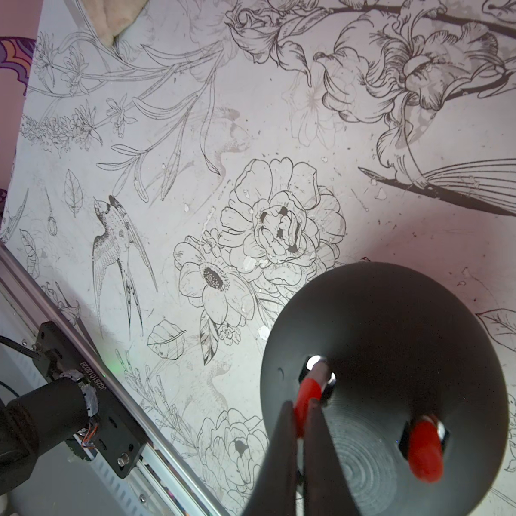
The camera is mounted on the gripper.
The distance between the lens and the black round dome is 11 centimeters.
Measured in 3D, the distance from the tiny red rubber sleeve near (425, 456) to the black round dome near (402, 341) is 3 centimeters.
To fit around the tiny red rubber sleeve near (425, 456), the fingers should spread 1 centimeter.
